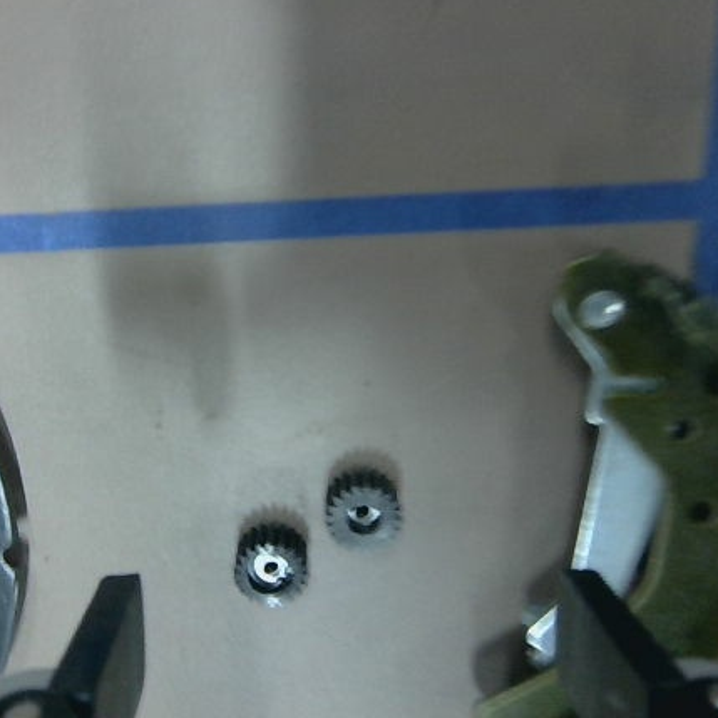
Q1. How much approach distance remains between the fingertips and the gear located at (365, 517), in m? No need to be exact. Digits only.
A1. 0.06

